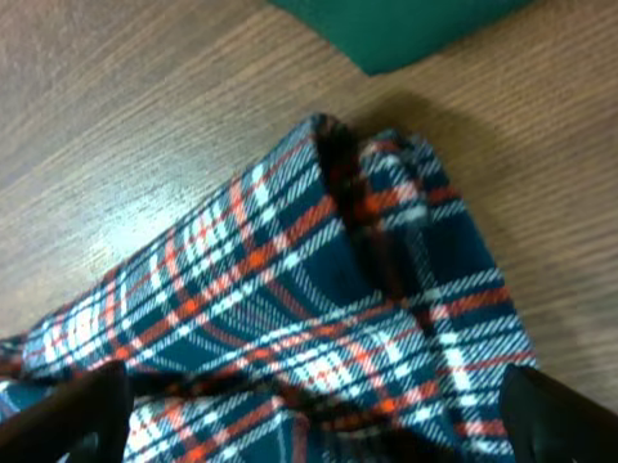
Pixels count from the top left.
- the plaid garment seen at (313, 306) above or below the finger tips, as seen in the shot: Above.
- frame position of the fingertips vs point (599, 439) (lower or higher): Higher.
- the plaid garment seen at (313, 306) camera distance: 5 inches.
